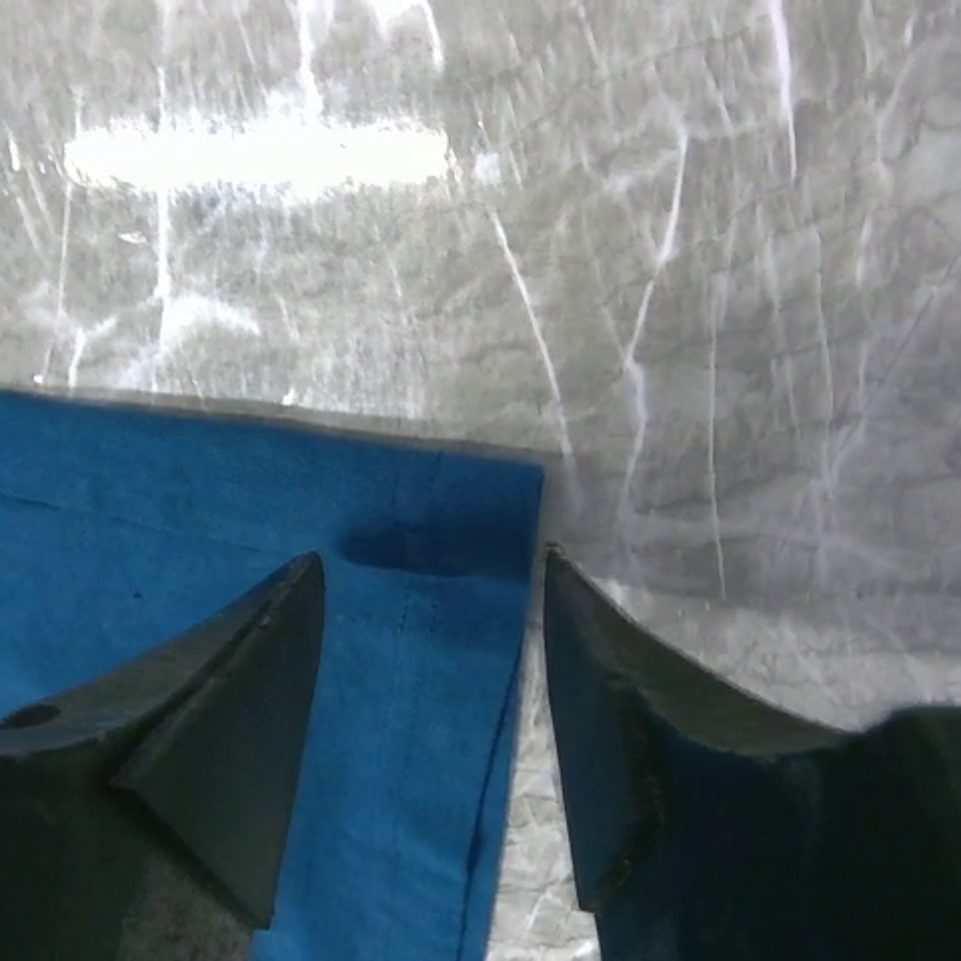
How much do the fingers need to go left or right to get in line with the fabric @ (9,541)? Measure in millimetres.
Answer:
107 mm left
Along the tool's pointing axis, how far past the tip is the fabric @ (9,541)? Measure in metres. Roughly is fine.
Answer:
around 0.03 m
